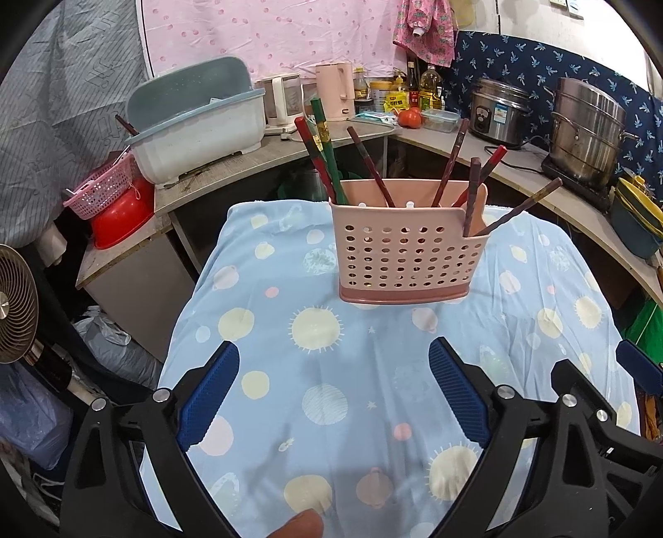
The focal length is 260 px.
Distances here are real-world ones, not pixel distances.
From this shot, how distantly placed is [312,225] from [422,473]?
399 mm

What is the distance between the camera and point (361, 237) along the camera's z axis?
0.871 feet

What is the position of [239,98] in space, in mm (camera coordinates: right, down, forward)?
(-239, -440, 519)

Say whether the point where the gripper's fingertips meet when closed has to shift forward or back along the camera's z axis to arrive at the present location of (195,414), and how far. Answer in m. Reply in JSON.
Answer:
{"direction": "back", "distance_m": 0.062}

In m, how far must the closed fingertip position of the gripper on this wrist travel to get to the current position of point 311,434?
0.16

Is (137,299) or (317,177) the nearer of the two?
(137,299)

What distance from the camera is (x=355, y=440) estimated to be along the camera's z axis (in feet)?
0.69

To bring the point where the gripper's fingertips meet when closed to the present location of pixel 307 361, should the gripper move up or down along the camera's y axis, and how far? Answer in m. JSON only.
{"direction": "down", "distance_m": 0.073}

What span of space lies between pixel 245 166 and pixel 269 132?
0.28 metres

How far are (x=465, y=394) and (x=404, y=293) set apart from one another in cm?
24.9

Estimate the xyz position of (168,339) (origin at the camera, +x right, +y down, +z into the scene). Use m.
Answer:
(-0.589, 0.256, 0.754)

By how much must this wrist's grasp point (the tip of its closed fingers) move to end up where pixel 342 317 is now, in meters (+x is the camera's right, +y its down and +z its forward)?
(0.013, 0.028, 0.191)

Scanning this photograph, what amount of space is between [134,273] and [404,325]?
696 millimetres

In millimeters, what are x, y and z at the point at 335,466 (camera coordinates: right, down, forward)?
(3, 192, 193)

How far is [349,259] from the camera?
29.3 cm

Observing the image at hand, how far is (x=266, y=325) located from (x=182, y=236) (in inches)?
17.90

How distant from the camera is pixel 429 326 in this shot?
29.9cm

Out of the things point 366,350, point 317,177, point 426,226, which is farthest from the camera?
point 317,177

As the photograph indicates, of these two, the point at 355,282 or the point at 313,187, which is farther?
the point at 313,187

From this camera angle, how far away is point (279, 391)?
0.26 m

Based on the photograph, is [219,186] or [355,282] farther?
[219,186]

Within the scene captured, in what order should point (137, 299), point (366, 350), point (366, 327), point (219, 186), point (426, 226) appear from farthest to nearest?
point (137, 299) > point (219, 186) > point (366, 327) > point (366, 350) > point (426, 226)

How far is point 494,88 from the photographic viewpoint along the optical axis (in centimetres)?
62.0

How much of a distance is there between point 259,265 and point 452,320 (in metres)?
0.30

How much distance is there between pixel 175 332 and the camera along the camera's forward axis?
1.044ft

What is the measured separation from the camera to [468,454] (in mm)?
180

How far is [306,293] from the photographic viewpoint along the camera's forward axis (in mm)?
354
